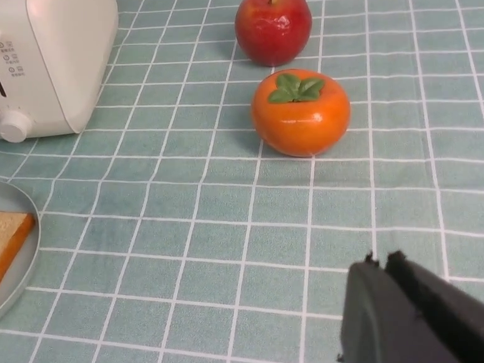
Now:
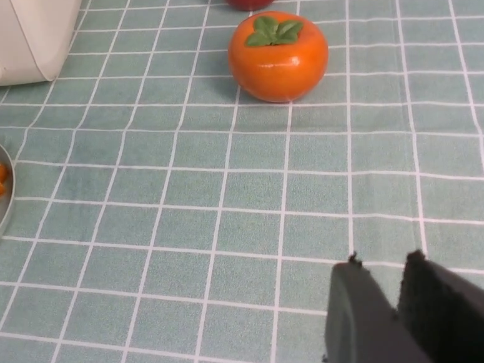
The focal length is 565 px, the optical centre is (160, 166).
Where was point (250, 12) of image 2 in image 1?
[272, 68]
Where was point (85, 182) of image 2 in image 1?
[109, 234]
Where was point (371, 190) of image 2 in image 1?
[396, 246]
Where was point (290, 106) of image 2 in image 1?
[313, 160]
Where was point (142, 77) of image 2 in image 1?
[167, 130]
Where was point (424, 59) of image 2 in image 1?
[446, 115]
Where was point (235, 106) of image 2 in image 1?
[258, 160]
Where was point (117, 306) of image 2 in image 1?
[140, 361]
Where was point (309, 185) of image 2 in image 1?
[333, 240]
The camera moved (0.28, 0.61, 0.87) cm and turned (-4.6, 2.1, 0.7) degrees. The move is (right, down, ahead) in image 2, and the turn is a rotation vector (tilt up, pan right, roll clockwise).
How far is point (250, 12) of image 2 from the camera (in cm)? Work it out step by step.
Match in image 1: (272, 68)
Lens distortion: small
Without the rotation = (272, 68) rotated by (4.6, -2.1, -0.7) degrees = (251, 20)
Shift in y = 20 - 12 = 8 px, too small to triangulate
Depth by eye ≈ 59.9 cm
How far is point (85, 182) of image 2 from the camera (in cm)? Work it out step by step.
Match in image 1: (109, 234)
Lens distortion: small
Without the rotation = (109, 234) rotated by (4.6, -2.1, -0.7) degrees = (89, 189)
Shift in y = 189 - 182 = 7 px, too small to triangulate
Depth by eye ≈ 48.4 cm
